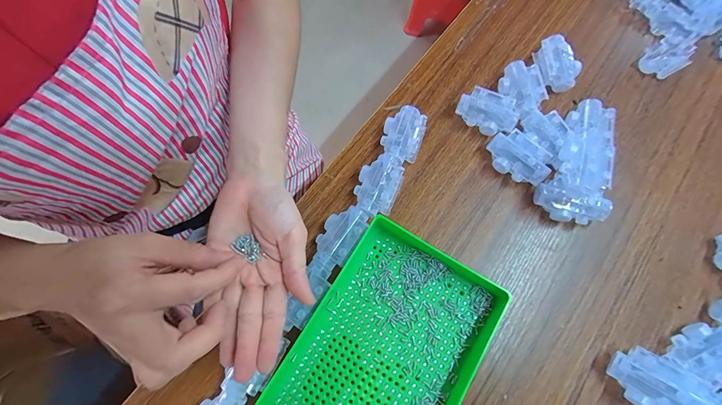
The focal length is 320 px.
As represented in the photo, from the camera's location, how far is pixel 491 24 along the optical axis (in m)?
0.45

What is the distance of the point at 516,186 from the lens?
0.37 m

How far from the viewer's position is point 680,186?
1.196 feet

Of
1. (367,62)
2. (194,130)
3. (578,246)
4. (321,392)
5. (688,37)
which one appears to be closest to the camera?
(194,130)

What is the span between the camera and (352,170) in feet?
1.26

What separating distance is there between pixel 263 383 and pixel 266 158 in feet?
0.67

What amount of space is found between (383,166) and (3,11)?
0.943 feet

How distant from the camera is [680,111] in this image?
1.284 ft

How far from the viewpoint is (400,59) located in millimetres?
1454

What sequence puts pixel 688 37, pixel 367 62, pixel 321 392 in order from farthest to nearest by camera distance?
pixel 367 62 → pixel 688 37 → pixel 321 392

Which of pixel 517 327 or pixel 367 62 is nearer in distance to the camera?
pixel 517 327

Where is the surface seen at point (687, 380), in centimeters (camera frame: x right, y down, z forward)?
(27.4, 14.9, 27.2)

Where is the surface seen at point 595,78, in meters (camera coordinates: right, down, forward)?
(0.299, -0.158, 0.415)

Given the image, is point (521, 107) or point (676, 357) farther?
point (521, 107)

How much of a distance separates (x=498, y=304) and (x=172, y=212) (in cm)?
34.4

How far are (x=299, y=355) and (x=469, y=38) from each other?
442mm

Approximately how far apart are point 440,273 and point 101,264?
0.915 feet

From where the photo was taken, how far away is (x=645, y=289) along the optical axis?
1.096ft

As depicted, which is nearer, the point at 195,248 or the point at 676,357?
the point at 195,248

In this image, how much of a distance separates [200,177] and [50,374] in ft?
3.23

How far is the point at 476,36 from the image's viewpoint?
0.44 m

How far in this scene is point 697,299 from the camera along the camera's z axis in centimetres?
32.8

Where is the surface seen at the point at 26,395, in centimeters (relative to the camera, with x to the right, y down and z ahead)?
(-83.5, 48.2, 81.2)
